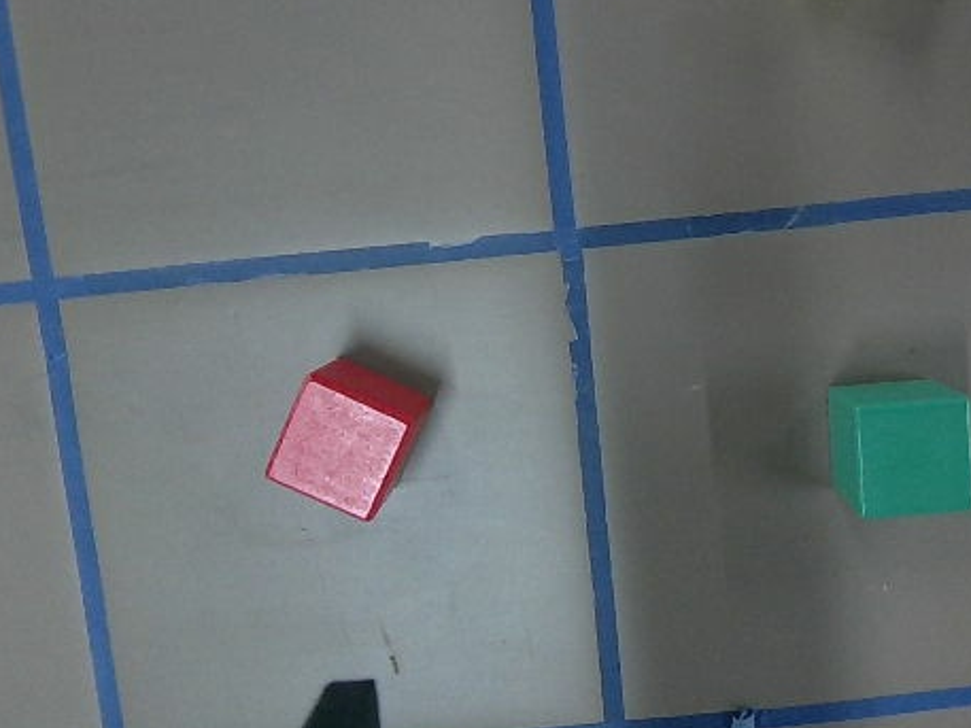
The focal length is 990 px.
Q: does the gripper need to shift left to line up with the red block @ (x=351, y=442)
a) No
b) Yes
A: b) Yes
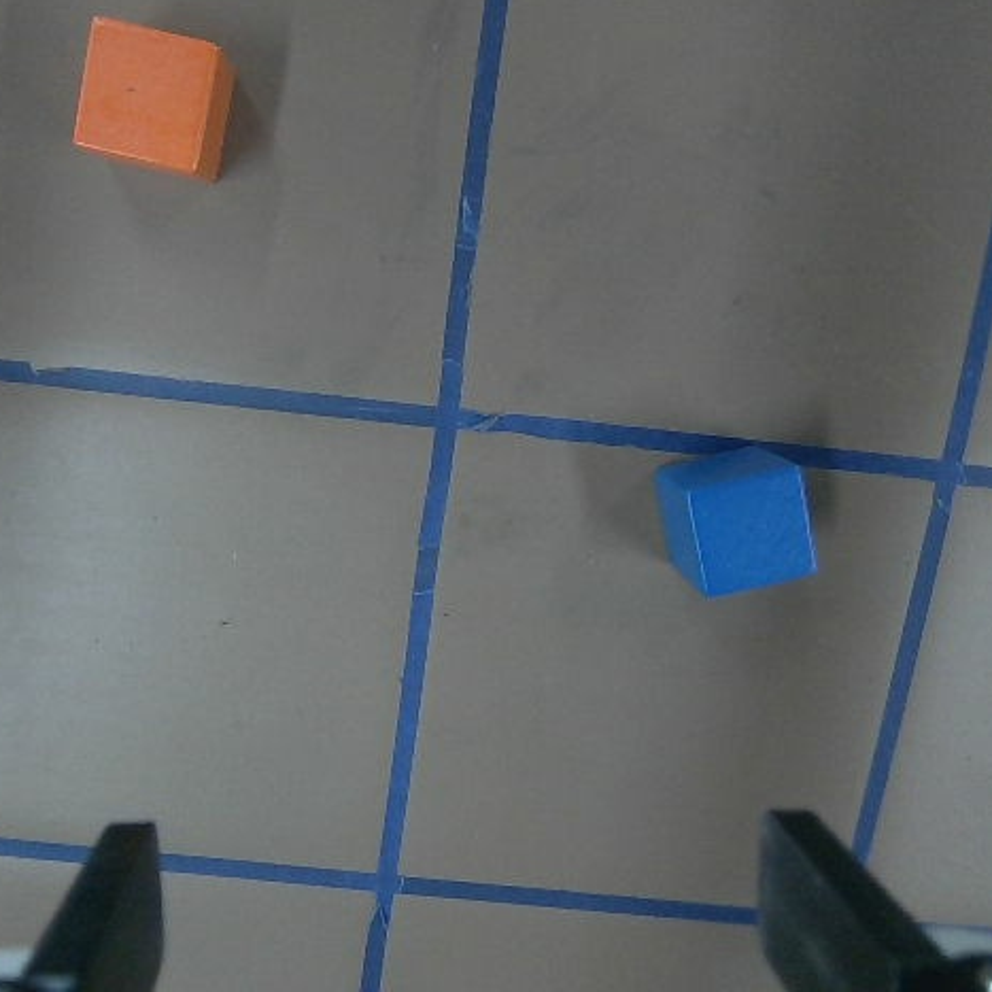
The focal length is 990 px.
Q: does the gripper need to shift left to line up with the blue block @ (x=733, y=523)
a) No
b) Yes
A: a) No
